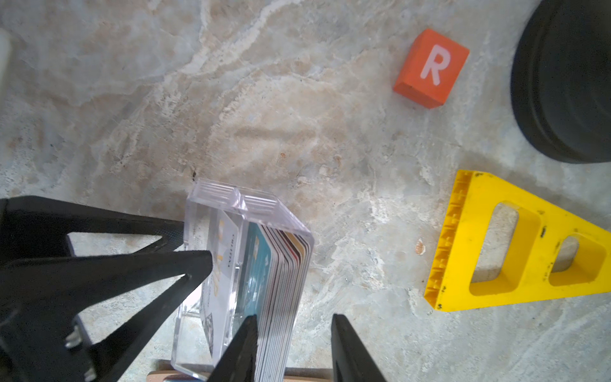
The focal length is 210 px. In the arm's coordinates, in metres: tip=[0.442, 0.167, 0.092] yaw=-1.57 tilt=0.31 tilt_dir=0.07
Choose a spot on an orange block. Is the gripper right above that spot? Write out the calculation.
Orange block: at (436, 60)
Spot straight below the gripper: (293, 323)
Gap right in the picture ≈ 0.084 m
Gap up in the picture ≈ 0.124 m
Picture right, in the arm's axes = (cos(yaw), sin(yaw)) = (cos(-1.57), sin(-1.57)) = (0.001, -1.000)
Picture up, in the arm's axes = (-sin(yaw), cos(yaw)) = (1.000, 0.001)
Move = gap right * picture right + gap up * picture up = 0.084 * (0.001, -1.000) + 0.124 * (1.000, 0.001) = (0.124, -0.084) m
Goal = tip + move = (0.442, 0.167) + (0.124, -0.084) = (0.566, 0.083) m
Distance to move = sqrt(0.124^2 + (-0.084)^2) = 0.150 m
Lined up (within 0.02 m)? 0.150 >= 0.02, so no
